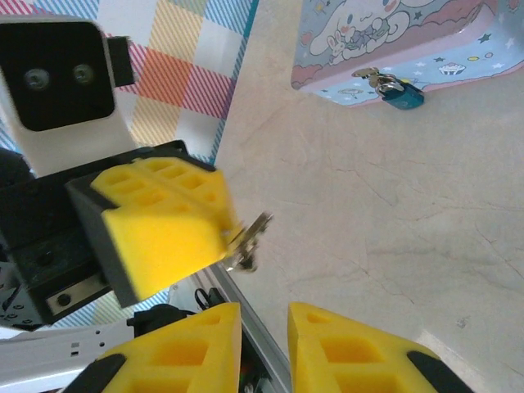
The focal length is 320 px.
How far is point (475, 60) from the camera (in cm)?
21.3
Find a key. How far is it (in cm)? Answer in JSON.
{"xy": [249, 239], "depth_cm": 10.3}
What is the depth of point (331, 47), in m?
0.276
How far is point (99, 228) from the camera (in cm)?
11.4
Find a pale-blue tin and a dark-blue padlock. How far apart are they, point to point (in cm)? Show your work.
Pale-blue tin: at (393, 40), depth ≈ 22.1 cm
Dark-blue padlock: at (402, 95), depth ≈ 26.7 cm
Gap across the image ≈ 3.6 cm
Depth gap = 26.7 - 22.1 = 4.6 cm
Distance = sqrt(gap across the image^2 + depth gap^2) = sqrt(3.6^2 + 4.6^2) = 5.8 cm
